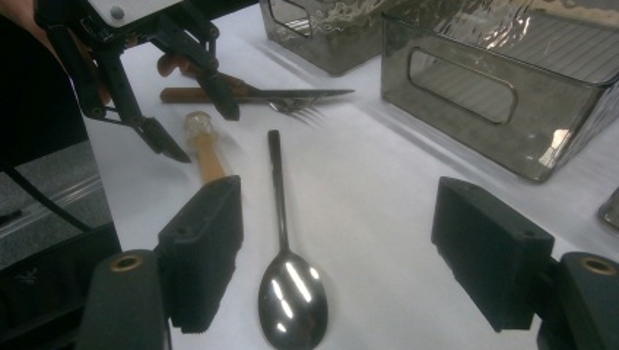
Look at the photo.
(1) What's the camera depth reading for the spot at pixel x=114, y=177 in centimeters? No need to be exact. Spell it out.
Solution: twenty-seven centimetres
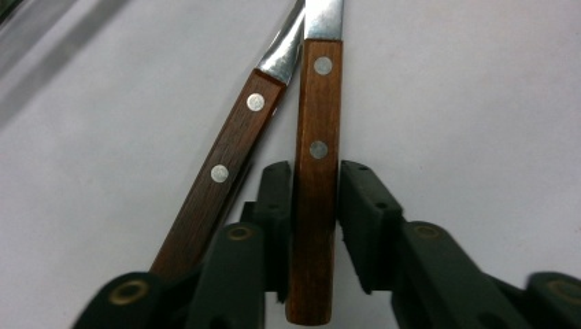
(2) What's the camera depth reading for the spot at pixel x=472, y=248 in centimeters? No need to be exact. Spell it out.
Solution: eleven centimetres
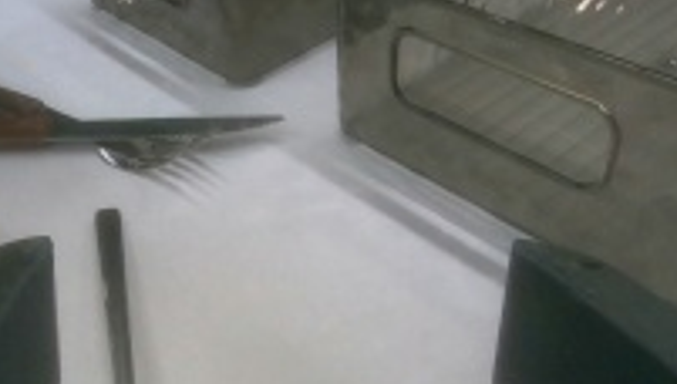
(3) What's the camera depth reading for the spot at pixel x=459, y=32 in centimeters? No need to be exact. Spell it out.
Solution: twenty-five centimetres
